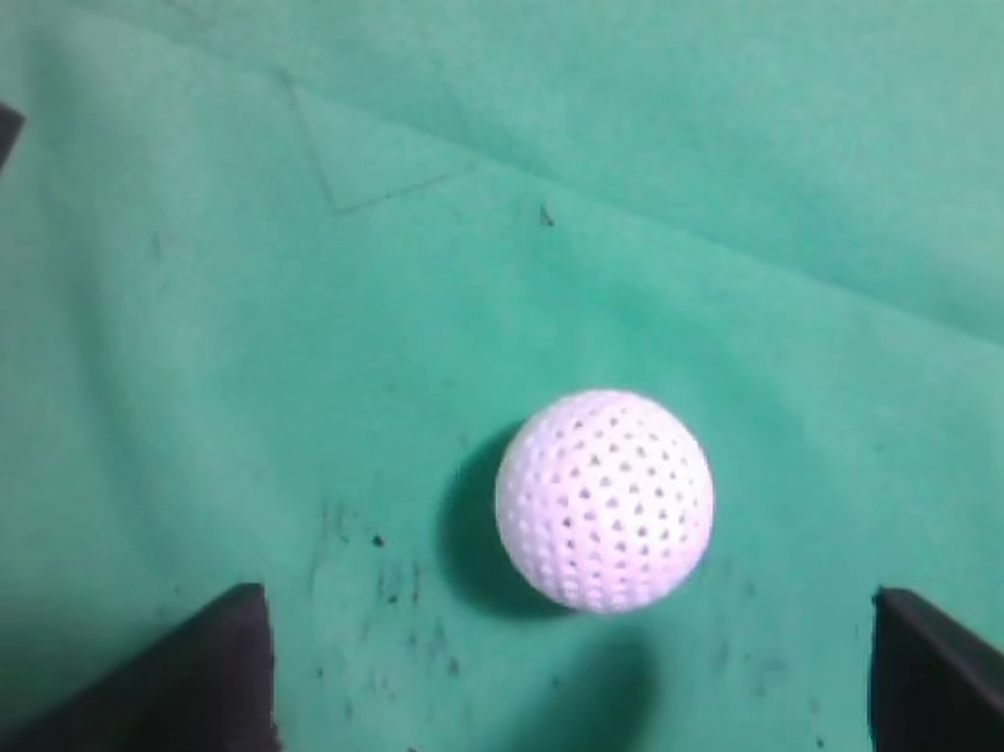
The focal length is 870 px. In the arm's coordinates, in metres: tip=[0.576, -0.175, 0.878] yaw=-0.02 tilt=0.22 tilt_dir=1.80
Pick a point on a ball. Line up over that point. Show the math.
Ball: at (606, 489)
Spot straight below the gripper: (569, 516)
Gap right in the picture ≈ 0.006 m
Gap up in the picture ≈ 0.005 m
Picture right, in the arm's axes = (cos(yaw), sin(yaw)) = (cos(-0.02), sin(-0.02)) = (1.000, -0.020)
Picture up, in the arm's axes = (-sin(yaw), cos(yaw)) = (0.020, 1.000)
Move = gap right * picture right + gap up * picture up = 0.006 * (1.000, -0.020) + 0.005 * (0.020, 1.000) = (0.006, 0.005) m
Target = tip + move = (0.576, -0.175) + (0.006, 0.005) = (0.582, -0.170) m
Length of the move = sqrt(0.006^2 + 0.005^2) = 0.008 m
Lined up before the move (within 0.02 m)? 0.008 < 0.02, so yes
